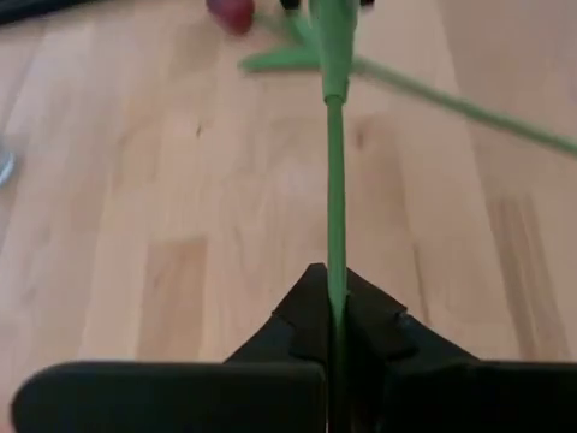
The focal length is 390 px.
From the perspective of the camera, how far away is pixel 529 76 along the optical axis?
26.0 cm

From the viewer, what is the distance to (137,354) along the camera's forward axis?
26.1 centimetres

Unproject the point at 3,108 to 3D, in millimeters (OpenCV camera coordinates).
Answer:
(-292, -110, 398)

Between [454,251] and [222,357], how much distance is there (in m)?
0.157

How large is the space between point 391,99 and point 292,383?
0.907ft

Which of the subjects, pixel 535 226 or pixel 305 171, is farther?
pixel 305 171

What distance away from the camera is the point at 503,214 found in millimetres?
232

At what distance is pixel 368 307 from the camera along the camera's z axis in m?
0.077

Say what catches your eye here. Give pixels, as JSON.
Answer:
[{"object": "stem", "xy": [332, 181]}]

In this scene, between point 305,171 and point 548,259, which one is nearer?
point 548,259

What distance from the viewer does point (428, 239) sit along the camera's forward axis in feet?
0.781

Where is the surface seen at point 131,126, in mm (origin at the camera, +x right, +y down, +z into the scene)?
(-137, -78, 342)

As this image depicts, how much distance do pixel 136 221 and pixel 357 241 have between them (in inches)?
6.72

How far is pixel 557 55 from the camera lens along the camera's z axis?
0.260m

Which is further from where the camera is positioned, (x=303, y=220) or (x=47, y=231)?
(x=47, y=231)

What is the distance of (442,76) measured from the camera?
0.277m

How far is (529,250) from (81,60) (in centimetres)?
42.8

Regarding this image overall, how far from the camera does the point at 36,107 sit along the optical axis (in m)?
0.386
